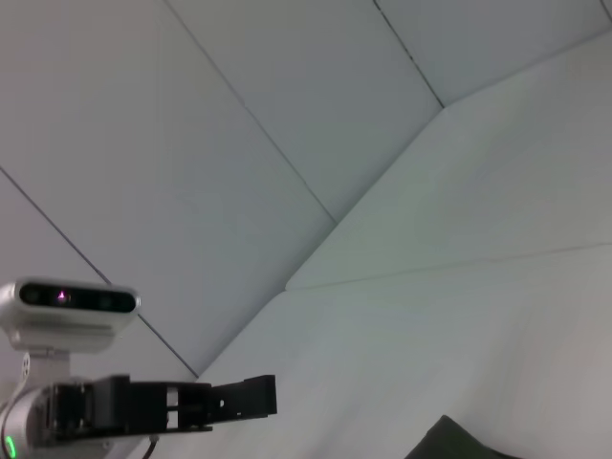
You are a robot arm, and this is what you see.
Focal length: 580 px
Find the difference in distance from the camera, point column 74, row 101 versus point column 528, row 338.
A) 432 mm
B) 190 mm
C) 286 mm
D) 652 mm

A

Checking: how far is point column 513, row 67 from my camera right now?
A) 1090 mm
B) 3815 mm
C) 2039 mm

A

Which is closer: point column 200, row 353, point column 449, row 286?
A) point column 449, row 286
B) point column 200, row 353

A

